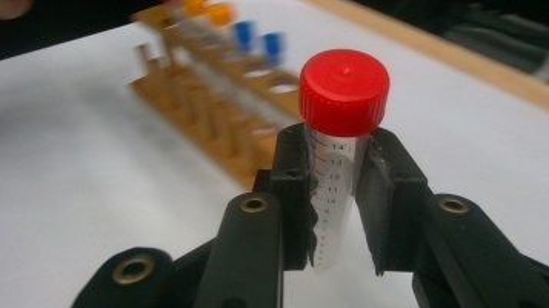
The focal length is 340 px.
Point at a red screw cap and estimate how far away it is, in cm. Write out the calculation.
Position in the image: (345, 79)
Opposite edges: (300, 93), (386, 93)
Apparent size = 386 - 300 = 86 px
Actual size ≈ 1.7 cm
Distance = focal length · actual size / apparent size = 340 · 1.7 / 86 = 6.7 cm
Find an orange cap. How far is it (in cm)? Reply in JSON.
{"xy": [196, 0], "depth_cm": 26.5}
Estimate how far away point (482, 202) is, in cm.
28.3
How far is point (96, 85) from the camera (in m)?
0.391
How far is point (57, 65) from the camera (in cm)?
41.9
